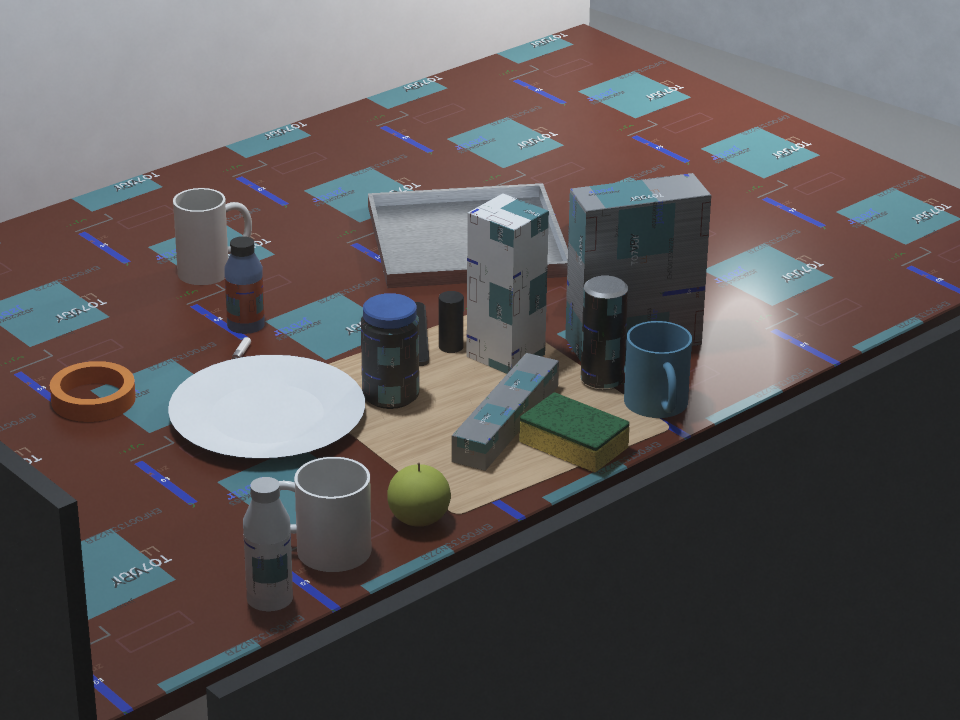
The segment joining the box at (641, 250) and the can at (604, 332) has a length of 0.12 metres.
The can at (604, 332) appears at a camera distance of 2.90 metres.
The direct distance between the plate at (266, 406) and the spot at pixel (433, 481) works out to 0.32 metres.
